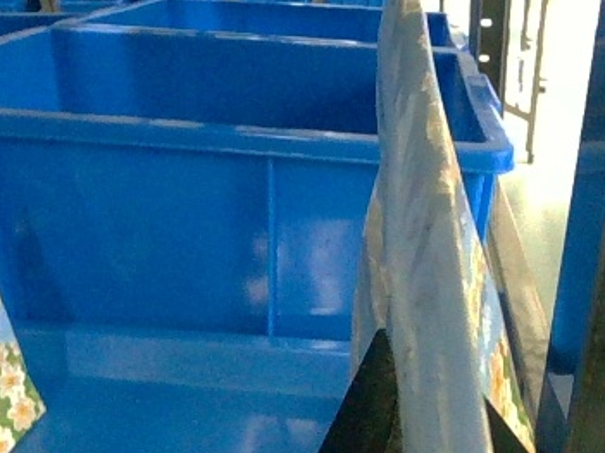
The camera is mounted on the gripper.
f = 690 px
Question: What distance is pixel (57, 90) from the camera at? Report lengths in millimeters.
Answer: 770 millimeters.

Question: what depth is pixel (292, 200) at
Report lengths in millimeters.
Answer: 429 millimeters.

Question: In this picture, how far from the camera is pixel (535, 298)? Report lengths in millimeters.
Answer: 550 millimeters.

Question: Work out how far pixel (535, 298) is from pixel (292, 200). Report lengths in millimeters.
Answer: 240 millimeters.

